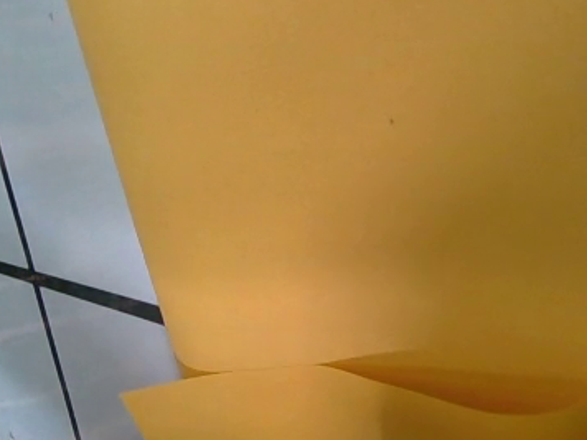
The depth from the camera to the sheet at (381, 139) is 7.9 cm.
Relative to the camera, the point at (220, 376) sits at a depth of 11.9 cm.
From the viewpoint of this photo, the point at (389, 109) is 7.7 cm away.
